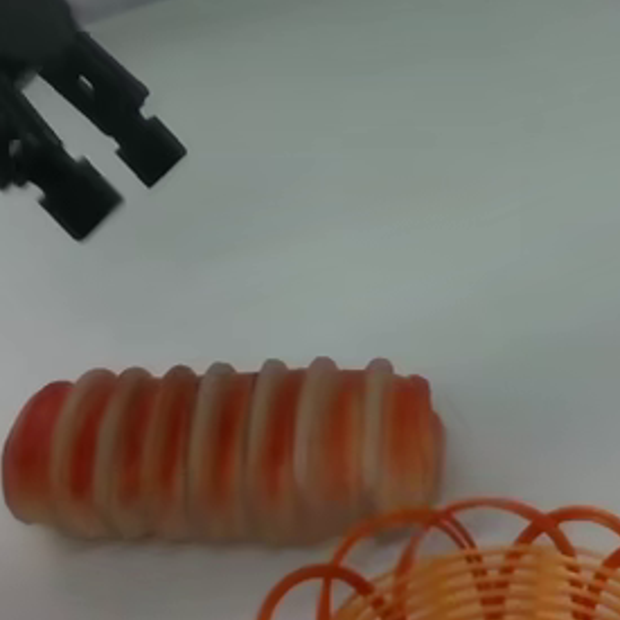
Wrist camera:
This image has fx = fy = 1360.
how wide the bread is? I need it in cm. Approx. 5.8 cm.
Quick question, how long is the bread? I need it in cm. Approx. 14.5 cm.
How far does the bread lie from the point of view of this shot? I need it in cm. Approx. 43.2 cm.
